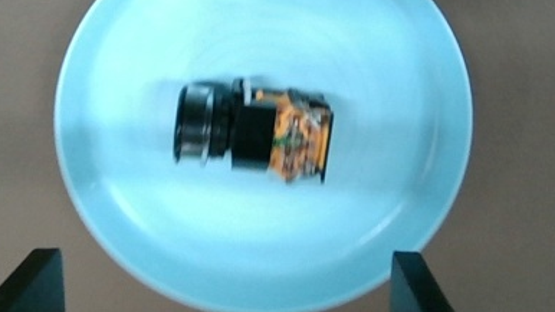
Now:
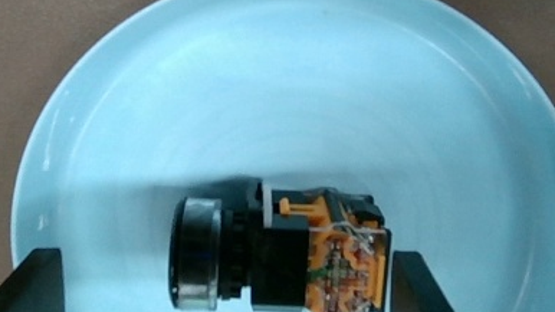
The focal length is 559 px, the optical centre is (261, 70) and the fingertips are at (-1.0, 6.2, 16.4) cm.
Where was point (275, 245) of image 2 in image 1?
[251, 119]
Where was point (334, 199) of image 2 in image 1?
[295, 94]
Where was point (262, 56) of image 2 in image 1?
out of view
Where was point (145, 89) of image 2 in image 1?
[160, 6]
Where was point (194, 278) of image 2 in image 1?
[193, 139]
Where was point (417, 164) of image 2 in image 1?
[357, 74]
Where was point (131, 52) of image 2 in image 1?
out of view
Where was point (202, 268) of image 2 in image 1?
[198, 133]
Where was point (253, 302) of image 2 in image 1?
[233, 162]
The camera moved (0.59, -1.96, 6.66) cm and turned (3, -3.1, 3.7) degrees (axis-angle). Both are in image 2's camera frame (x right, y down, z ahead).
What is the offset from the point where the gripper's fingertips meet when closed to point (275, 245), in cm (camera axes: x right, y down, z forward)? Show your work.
Match in image 1: (251, 119)
Lens distortion: small
Without the rotation = (251, 119) rotated by (-3, 3.1, -3.7) degrees = (285, 148)
Shift in y = 148 − 245 = -97 px
Pixels from centre = 148 − 70 = 78 px
Depth = (focal length × move down − pixels from centre × move ahead) ÷ shift = (559 × (-1.96) − 78 × 6.66) ÷ (-97) = (-1095.64 − 519.48) ÷ (-97) = -1615.12 ÷ (-97) = 16.7 cm
Right of the camera = (x − centre x) × depth ÷ focal length = (275 − 261) × 16.7 ÷ 559 = 0.4 cm
Down from the camera = (y − centre y) × depth ÷ focal length = (245 − 70) × 16.7 ÷ 559 = 5.2 cm
Offset = (right, down, depth) − fingertips = (0.4, 5.2, 16.7) − (-1.0, 6.2, 16.4) = (1.4, -1.0, 0.3) cm
Would the fingertips close on that exact spot? yes
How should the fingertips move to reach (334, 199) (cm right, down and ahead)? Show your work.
Match in image 1: (295, 94)
Lens distortion: small
Without the rotation = (295, 94) rotated by (-3, 3.1, -3.7) degrees = (328, 120)
Shift in y = 120 − 199 = -79 px
Pixels from centre = 120 − 70 = 50 px
Depth = (focal length × move down − pixels from centre × move ahead) ÷ shift = (559 × (-1.96) − 50 × 6.66) ÷ (-79) = (-1095.64 − 333) ÷ (-79) = -1428.64 ÷ (-79) = 18.1 cm
Right of the camera = (x − centre x) × depth ÷ focal length = (334 − 261) × 18.1 ÷ 559 = 2.4 cm
Down from the camera = (y − centre y) × depth ÷ focal length = (199 − 70) × 18.1 ÷ 559 = 4.2 cm
Offset = (right, down, depth) − fingertips = (2.4, 4.2, 18.1) − (-1.0, 6.2, 16.4) = (3.4, -2.0, 1.7) cm
Would the fingertips close on that exact spot? no
